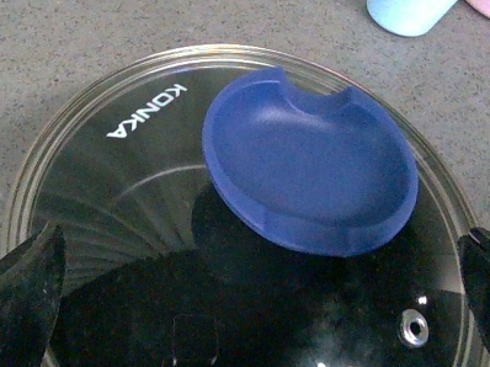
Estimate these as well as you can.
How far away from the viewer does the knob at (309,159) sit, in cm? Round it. 14 cm
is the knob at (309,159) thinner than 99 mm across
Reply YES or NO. YES
